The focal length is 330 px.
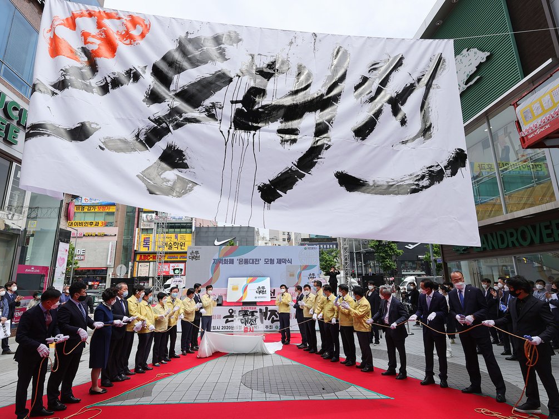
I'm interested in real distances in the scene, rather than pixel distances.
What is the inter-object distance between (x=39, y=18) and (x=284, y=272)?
12.7m

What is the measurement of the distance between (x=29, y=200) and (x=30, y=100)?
38.9 ft

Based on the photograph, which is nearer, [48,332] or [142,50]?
[142,50]

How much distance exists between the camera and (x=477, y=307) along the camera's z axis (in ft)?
17.6

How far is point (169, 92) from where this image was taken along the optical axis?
9.68 feet

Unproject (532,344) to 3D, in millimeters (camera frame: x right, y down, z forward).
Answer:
(3431, 1836, 4468)

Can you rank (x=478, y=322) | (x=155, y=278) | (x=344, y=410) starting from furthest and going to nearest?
(x=155, y=278), (x=478, y=322), (x=344, y=410)

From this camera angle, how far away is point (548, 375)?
14.1 ft

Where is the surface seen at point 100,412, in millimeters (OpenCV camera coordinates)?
(-2448, 2780, 4534)

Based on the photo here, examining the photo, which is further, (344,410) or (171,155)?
(344,410)

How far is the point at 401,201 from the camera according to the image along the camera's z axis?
2894mm

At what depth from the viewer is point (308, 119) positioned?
307cm

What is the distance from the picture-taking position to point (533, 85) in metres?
10.5

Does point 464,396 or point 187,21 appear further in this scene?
point 464,396

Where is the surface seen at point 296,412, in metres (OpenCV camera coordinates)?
(0.22, 2.72, 4.43)

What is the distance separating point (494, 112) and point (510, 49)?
2.13 m

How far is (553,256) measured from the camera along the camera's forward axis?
33.6 feet

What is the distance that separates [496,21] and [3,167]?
1760 centimetres

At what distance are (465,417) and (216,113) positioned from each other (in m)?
4.83

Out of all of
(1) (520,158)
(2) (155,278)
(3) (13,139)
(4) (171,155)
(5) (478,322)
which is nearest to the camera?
(4) (171,155)

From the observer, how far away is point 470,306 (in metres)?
5.39

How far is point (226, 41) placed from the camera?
3.13 metres

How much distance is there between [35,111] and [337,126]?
8.27 ft
